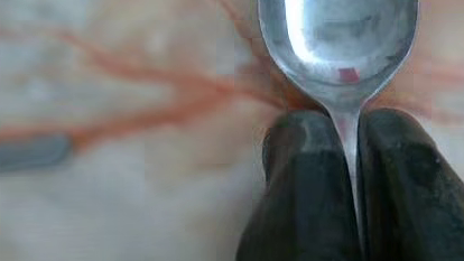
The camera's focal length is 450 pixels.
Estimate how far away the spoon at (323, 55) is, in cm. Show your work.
Real size ≈ 3.8 cm
Edge pixels: (265, 39), (393, 74)
Size in pixels = √((393 − 265)² + (74 − 39)²) = 133 px
Depth = focal length × real size / size in pixels = 450 × 3.8 / 133 = 12.9 cm
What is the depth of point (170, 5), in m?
0.152
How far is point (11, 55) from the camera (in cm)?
14.6
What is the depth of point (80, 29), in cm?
15.0
